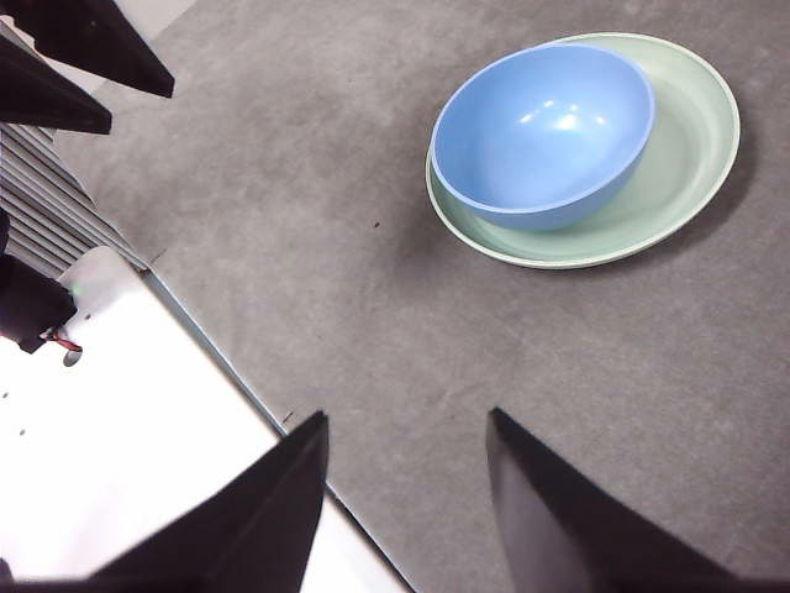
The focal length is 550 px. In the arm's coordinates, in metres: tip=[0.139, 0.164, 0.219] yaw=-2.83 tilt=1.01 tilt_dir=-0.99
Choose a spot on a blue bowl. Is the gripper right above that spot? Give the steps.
Blue bowl: at (538, 141)
Where the gripper would land: (556, 562)
Offset right in the picture ≈ 0.029 m, after correcting for the viewing angle (in raw pixels, the point is left of the landing spot)
Offset up in the picture ≈ 0.272 m
Picture right, in the arm's axes = (cos(yaw), sin(yaw)) = (cos(-2.83), sin(-2.83)) = (-0.952, -0.307)
Picture up, in the arm's axes = (-sin(yaw), cos(yaw)) = (0.307, -0.952)
Move = offset right × picture right + offset up × picture up = 0.029 × (-0.952, -0.307) + 0.272 × (0.307, -0.952) = (0.056, -0.268) m
Target = tip + move = (0.139, 0.164) + (0.056, -0.268) = (0.195, -0.104) m
Distance to move = √(0.056² + (-0.268)²) = 0.274 m
Lined up (within 0.02 m)? 0.274 ≥ 0.02, so no
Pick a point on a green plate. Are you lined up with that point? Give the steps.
Green plate: at (684, 167)
Where the gripper would land: (556, 562)
Offset right in the picture ≈ 0.113 m
Offset up in the picture ≈ 0.221 m
Picture right, in the arm's axes = (cos(yaw), sin(yaw)) = (cos(-2.83), sin(-2.83)) = (-0.952, -0.307)
Picture up, in the arm's axes = (-sin(yaw), cos(yaw)) = (0.307, -0.952)
Move = offset right × picture right + offset up × picture up = 0.113 × (-0.952, -0.307) + 0.221 × (0.307, -0.952) = (-0.040, -0.245) m
Target = tip + move = (0.139, 0.164) + (-0.040, -0.245) = (0.099, -0.081) m
Distance to move = √((-0.040)² + (-0.245)²) = 0.248 m
Lined up (within 0.02 m)? 0.248 ≥ 0.02, so no
